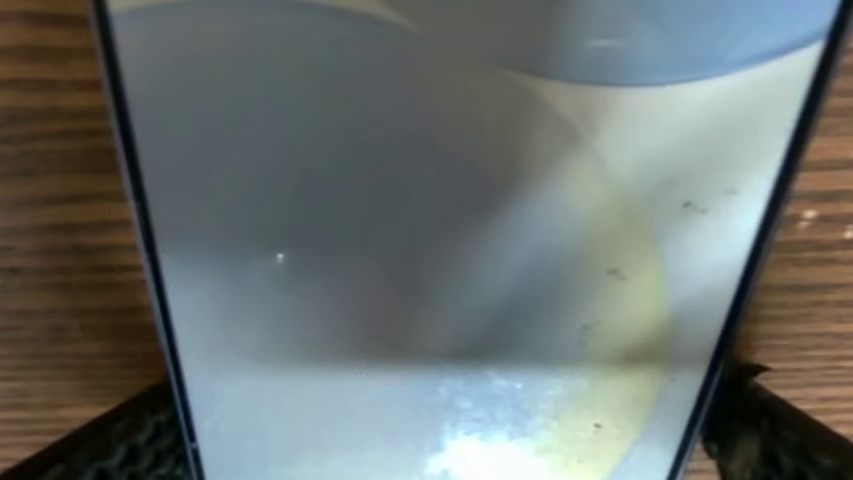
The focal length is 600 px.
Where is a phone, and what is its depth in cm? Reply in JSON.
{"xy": [469, 74], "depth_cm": 6.4}
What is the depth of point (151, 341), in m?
0.090
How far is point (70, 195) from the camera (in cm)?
7.8
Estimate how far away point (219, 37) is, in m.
0.063
